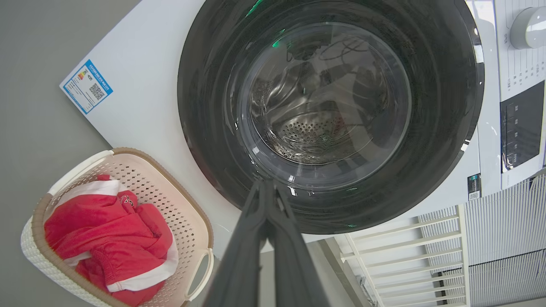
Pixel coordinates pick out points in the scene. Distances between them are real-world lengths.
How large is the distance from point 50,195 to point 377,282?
1.997m

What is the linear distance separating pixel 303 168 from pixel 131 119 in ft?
1.197

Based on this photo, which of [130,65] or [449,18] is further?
[130,65]

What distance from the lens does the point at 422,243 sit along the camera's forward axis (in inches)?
53.70

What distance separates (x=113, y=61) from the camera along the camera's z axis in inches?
14.27

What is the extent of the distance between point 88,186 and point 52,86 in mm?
258

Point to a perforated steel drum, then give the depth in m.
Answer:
(314,132), 0.407 m

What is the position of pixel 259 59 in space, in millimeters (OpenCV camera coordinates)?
(-20, -145, 334)

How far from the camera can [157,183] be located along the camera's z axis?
0.433 metres

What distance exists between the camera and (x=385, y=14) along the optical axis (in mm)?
263

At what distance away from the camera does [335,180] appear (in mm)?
417

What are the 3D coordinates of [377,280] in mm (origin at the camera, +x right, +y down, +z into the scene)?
(815, 1015, 1584)

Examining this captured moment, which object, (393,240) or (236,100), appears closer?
(236,100)

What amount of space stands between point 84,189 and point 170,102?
20.2 cm

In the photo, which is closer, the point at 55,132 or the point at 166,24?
the point at 166,24

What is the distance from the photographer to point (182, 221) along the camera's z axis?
18.59 inches

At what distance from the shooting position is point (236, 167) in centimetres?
39.9

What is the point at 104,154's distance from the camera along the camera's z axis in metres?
0.330
